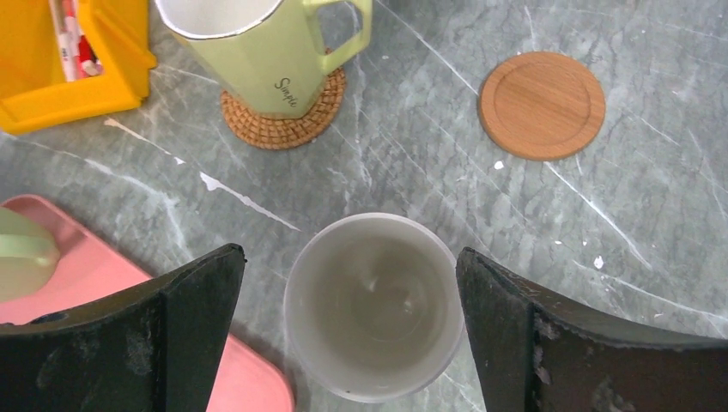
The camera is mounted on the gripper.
Sweeping sideways from the photo's centre, which direction gets you to the edge without ever passing the bare orange-brown wooden coaster near <542, 107>, left or right?
Left
If this photo were printed mirror-reversed across a two-page spread, which page would the bare orange-brown wooden coaster near <542, 107> be on, left or right?
Left
